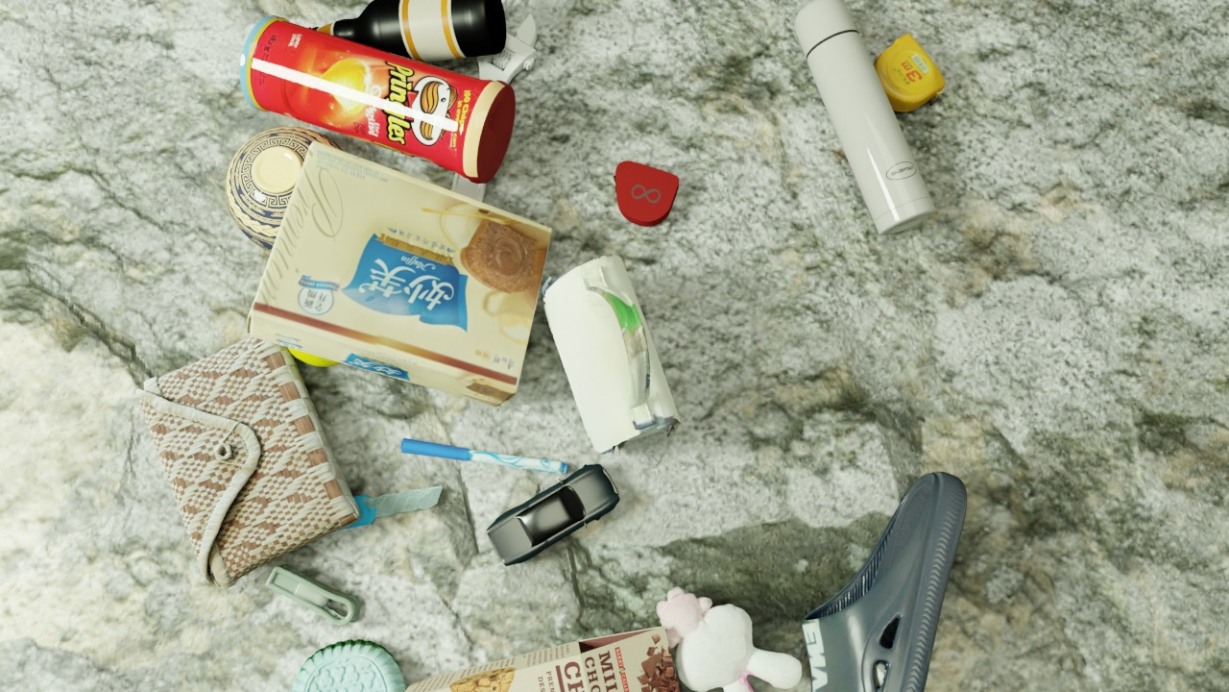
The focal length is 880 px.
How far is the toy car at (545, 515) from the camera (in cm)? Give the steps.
Edge pixels: (494, 548), (612, 480)
Real size across the view: about 11.2 cm
Apparent size = sqrt((612 - 494)^2 + (548 - 480)^2) = 136 px
Distance from the camera = focal length * real size / apparent size = 880 * 11.2 / 136 = 72.5 cm
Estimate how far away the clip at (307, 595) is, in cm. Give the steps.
Edge pixels: (270, 573), (357, 617)
Real size across the view: about 7.8 cm
Apparent size = sqrt((357 - 270)^2 + (617 - 573)^2) = 97 px
Distance from the camera = focal length * real size / apparent size = 880 * 7.8 / 97 = 70.8 cm
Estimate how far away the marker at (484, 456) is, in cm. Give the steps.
Edge pixels: (400, 444), (569, 470)
Real size across the view: about 14.4 cm
Apparent size = sqrt((569 - 400)^2 + (470 - 444)^2) = 171 px
Distance from the camera = focal length * real size / apparent size = 880 * 14.4 / 171 = 74.1 cm
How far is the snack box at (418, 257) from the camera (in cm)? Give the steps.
Edge pixels: (276, 236), (532, 325)
Real size across the view: about 21.7 cm
Apparent size = sqrt((532 - 276)^2 + (325 - 236)^2) = 271 px
Distance from the camera = focal length * real size / apparent size = 880 * 21.7 / 271 = 70.5 cm
